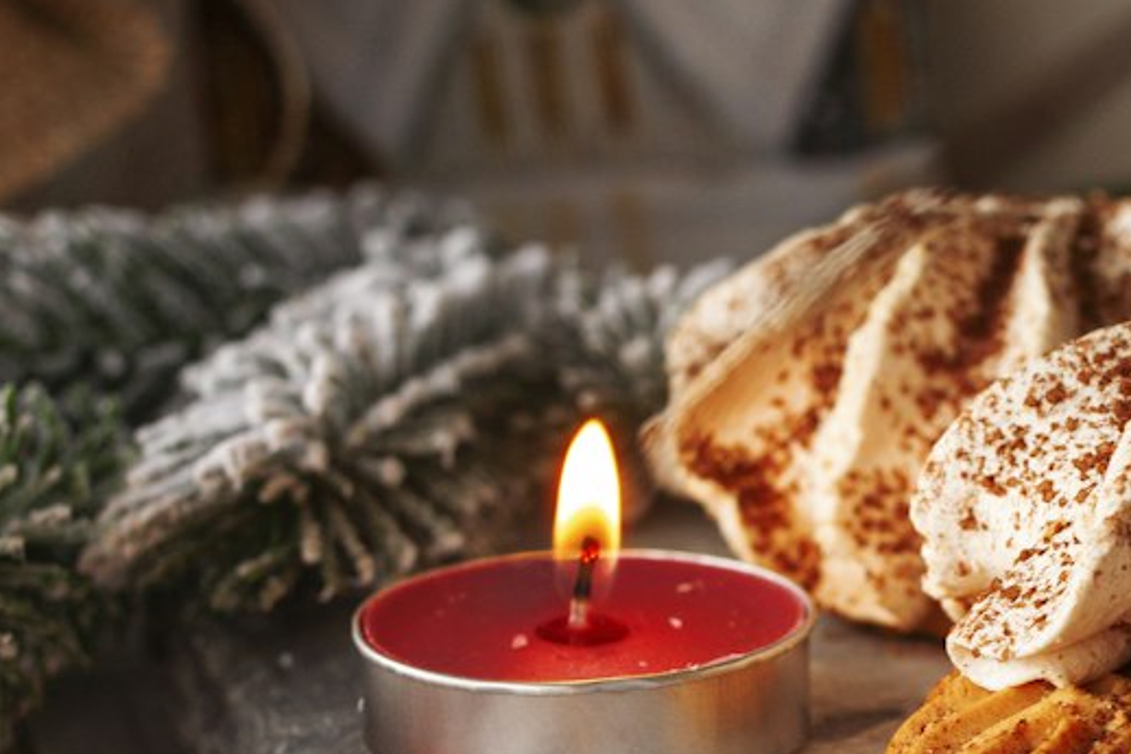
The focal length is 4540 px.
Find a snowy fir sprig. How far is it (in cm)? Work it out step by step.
Pixel: (378, 422)
Edge pixels: (90, 560), (693, 278)
Size in pixels = √((693 - 90)² + (560 - 278)²) = 666 px
True size ≈ 5.8 cm
Depth = focal length · true size / size in pixels = 4540 · 5.8 / 666 = 39.5 cm
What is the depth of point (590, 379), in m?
0.421
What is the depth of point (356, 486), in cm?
39.1
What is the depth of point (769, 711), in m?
0.357
